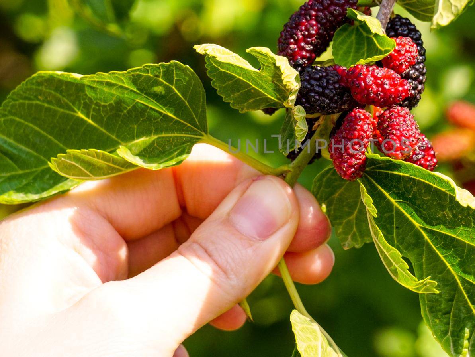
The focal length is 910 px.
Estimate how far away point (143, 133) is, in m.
0.272
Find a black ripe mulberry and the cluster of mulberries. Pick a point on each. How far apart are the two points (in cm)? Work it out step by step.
Black ripe mulberry: at (419, 65), depth ≈ 26.1 cm
Cluster of mulberries: at (358, 85), depth ≈ 24.9 cm
Offset across the image ≈ 1.9 cm
Depth offset = 26.1 − 24.9 = 1.2 cm
Straight-line distance = √(offset across the image² + depth offset²) = √(1.9² + 1.2²) = 2.2 cm
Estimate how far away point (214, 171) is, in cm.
32.8
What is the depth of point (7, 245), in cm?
28.3
